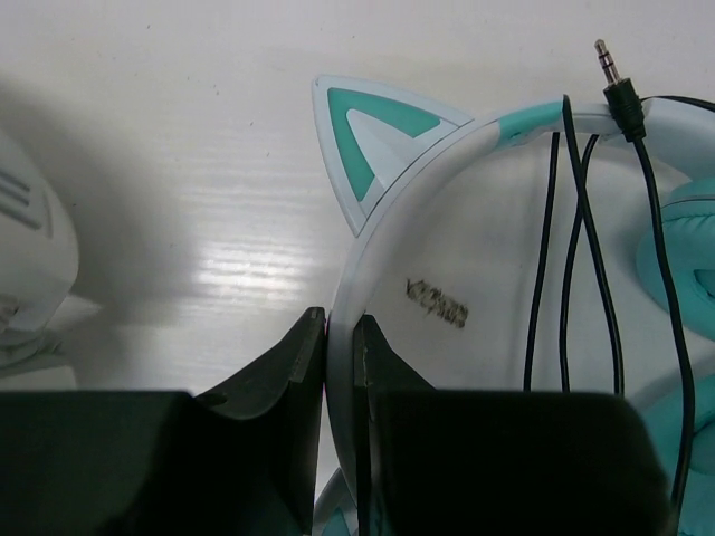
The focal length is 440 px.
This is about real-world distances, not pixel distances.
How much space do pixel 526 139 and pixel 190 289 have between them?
0.474ft

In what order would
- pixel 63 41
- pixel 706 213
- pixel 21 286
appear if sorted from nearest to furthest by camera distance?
pixel 21 286 < pixel 706 213 < pixel 63 41

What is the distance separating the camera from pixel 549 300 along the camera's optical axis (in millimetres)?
192

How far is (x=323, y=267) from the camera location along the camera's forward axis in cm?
19.0

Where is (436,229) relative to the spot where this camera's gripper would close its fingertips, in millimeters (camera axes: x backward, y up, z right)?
(-41, 35, 40)

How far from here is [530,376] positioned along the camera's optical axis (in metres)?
0.192

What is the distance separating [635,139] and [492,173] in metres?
0.058

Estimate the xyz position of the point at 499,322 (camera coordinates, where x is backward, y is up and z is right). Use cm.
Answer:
(-19.2, -2.2, 6.2)

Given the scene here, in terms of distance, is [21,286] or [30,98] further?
[30,98]

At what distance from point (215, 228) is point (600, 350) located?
0.177 metres

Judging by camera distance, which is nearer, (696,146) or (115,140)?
(696,146)

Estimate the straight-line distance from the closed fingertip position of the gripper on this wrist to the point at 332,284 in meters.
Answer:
0.042

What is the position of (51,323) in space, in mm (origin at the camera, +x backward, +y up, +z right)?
(-187, -22, -132)

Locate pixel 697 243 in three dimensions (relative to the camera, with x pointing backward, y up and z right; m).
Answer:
(-0.145, 0.009, 0.113)

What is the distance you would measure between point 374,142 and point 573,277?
11.3cm

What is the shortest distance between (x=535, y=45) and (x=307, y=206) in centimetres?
12.2

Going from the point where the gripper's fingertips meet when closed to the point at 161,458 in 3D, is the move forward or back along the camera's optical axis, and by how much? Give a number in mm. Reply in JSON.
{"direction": "back", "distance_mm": 115}

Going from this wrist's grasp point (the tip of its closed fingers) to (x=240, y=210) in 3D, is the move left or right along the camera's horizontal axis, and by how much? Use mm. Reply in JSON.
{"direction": "left", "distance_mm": 44}

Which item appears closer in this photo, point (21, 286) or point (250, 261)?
point (21, 286)

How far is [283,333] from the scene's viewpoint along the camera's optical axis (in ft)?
0.624

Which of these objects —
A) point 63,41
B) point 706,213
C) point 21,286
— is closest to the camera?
point 21,286

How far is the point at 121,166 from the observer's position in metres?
0.186

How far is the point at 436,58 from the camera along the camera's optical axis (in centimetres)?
18.9

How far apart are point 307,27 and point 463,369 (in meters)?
0.162

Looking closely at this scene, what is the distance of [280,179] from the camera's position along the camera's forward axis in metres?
0.188

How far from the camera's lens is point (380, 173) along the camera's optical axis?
138 mm

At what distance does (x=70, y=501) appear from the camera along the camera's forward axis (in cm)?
2.9
